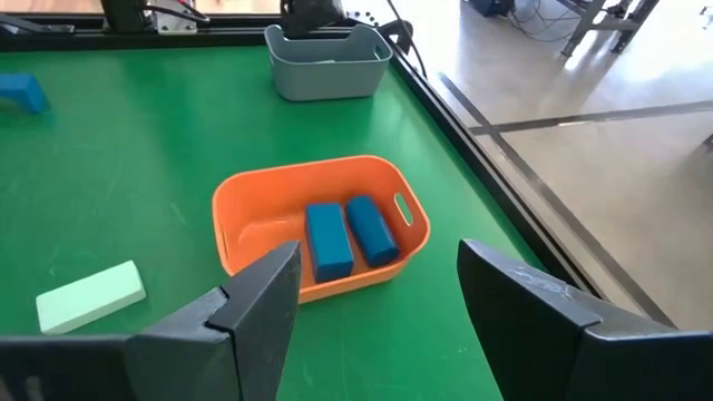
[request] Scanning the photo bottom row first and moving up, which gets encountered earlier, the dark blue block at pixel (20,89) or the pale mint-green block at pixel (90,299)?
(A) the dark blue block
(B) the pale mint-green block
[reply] B
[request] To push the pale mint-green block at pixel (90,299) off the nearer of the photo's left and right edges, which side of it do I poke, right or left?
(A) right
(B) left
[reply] A
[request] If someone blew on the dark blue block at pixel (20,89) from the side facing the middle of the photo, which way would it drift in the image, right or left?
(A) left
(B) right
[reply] A
